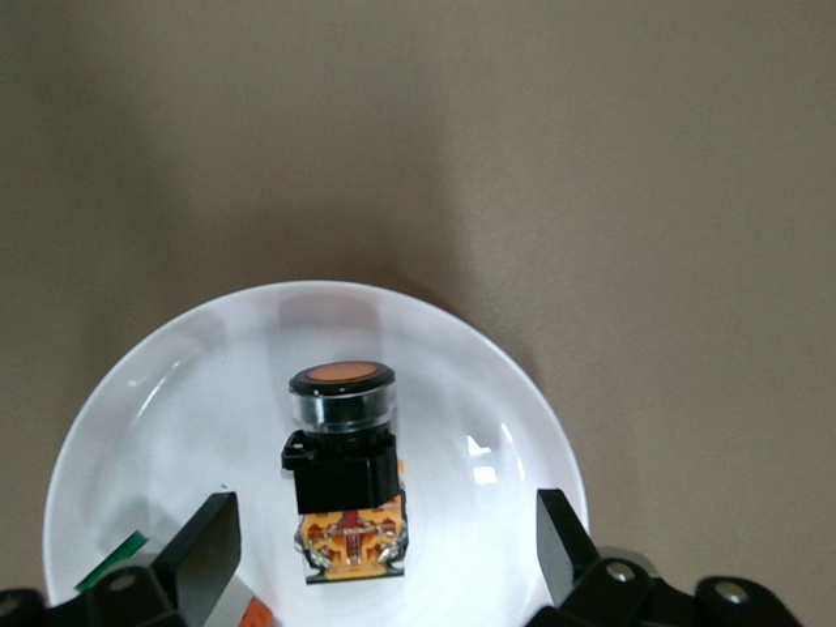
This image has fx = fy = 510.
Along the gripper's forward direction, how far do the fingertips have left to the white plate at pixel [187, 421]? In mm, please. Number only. 20
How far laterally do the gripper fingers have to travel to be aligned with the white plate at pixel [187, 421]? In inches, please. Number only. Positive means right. -2.9
